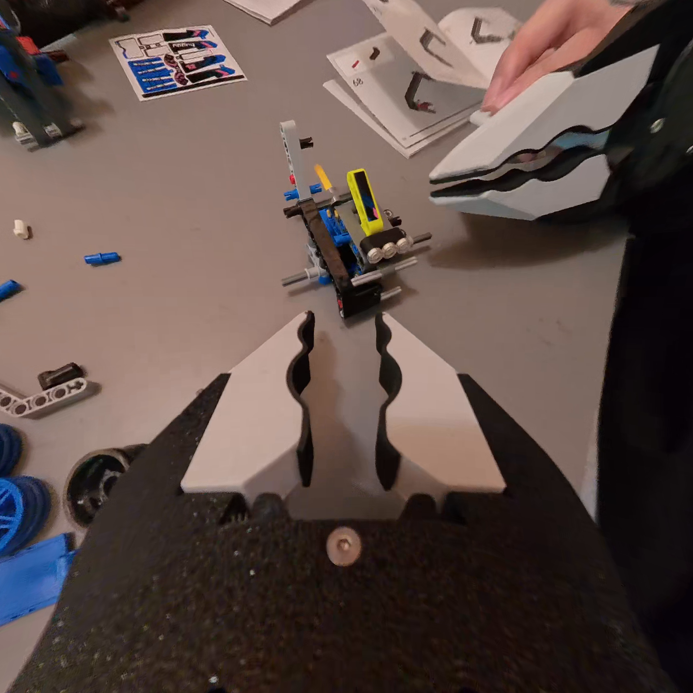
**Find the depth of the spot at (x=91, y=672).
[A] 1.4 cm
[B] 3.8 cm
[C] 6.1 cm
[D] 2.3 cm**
B

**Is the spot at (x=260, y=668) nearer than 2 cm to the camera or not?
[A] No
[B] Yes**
A

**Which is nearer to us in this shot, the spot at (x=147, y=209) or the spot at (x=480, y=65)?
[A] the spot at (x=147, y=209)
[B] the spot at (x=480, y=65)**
A

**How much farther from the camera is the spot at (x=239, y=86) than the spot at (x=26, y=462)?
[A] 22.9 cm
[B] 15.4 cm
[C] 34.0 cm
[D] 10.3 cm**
D

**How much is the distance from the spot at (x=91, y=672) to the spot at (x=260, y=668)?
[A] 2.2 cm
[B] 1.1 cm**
A

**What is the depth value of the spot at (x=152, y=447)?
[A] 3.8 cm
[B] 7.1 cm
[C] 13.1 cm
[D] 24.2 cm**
B

